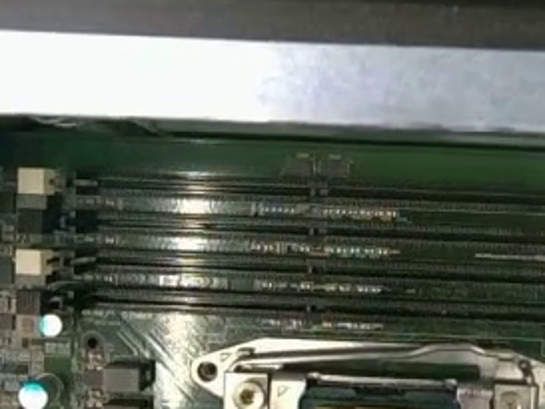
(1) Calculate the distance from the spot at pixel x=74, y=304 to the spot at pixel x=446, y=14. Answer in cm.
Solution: 18.0 centimetres
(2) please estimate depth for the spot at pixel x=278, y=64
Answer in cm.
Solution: 6.5 centimetres
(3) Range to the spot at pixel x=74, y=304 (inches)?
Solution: 8.8 inches
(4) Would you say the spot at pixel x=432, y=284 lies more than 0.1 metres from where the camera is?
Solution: yes
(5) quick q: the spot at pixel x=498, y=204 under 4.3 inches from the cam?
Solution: no
